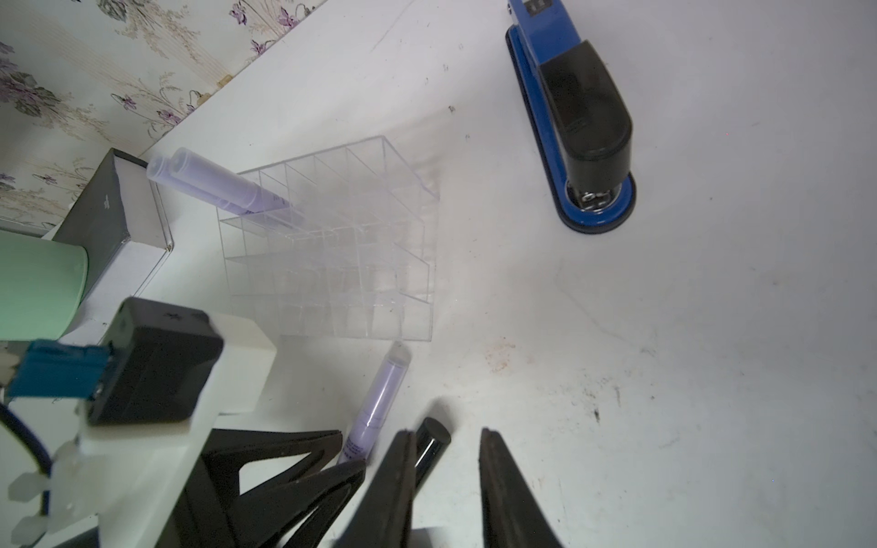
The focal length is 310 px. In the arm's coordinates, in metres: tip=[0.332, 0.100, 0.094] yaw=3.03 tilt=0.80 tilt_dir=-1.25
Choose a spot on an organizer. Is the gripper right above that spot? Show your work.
Organizer: pixel (330, 263)
Spot straight below the gripper: (507, 404)
Offset right in the image ≈ -0.142 m
Offset up in the image ≈ 0.094 m
Image right, in the arm's axes = (cos(yaw), sin(yaw)) = (cos(3.03), sin(3.03)) = (-0.994, 0.111)
Image up, in the arm's axes = (-sin(yaw), cos(yaw)) = (-0.111, -0.994)
Move = offset right × image right + offset up × image up = -0.142 × (-0.994, 0.111) + 0.094 × (-0.111, -0.994) = (0.131, -0.109) m
New position = tip + move = (0.332, 0.100) + (0.131, -0.109) = (0.463, -0.009) m
Length of the move = √(0.131² + (-0.109)²) = 0.170 m
Lined up (within 0.02 m)? 0.170 ≥ 0.02, so no
